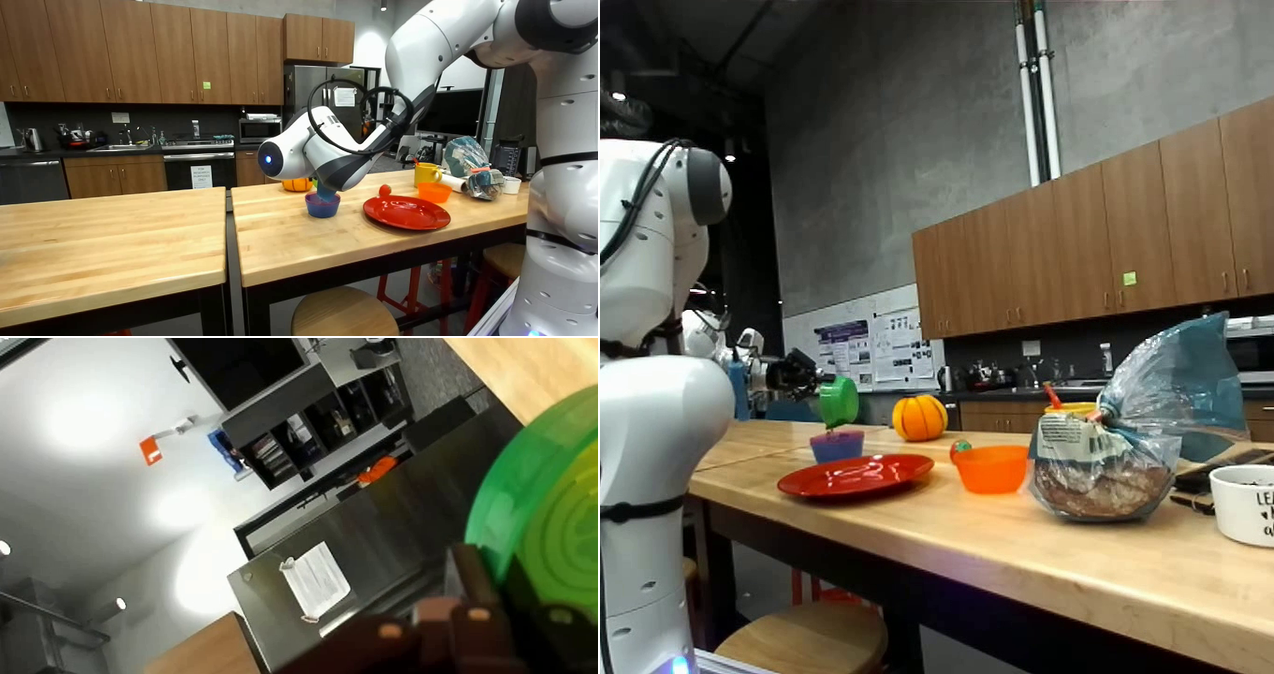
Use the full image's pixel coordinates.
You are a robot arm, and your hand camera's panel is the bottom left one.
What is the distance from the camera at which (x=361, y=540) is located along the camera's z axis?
9.002 feet

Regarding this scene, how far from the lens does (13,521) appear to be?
5106 mm

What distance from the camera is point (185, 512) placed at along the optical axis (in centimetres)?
576.7

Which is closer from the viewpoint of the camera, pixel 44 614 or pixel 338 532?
pixel 338 532

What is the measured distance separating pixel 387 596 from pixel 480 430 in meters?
1.086

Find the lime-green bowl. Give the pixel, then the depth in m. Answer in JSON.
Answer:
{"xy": [593, 520], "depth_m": 0.186}

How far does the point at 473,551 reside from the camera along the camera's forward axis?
6.11 inches

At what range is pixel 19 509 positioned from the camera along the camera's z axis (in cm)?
504.9

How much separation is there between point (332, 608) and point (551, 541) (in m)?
2.217

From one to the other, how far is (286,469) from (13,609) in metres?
2.537

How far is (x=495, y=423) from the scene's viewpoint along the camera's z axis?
303.9 centimetres

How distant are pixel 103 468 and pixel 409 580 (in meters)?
3.231

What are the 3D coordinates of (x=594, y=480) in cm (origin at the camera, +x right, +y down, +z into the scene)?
(9.1, -0.8, 18.2)

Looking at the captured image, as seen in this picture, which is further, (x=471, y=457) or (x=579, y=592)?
(x=471, y=457)

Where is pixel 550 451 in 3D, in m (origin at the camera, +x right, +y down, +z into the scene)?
(0.061, -0.013, 0.145)

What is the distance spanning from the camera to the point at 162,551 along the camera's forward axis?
19.948 feet

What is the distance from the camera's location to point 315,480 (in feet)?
18.583

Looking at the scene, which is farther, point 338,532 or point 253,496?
point 253,496
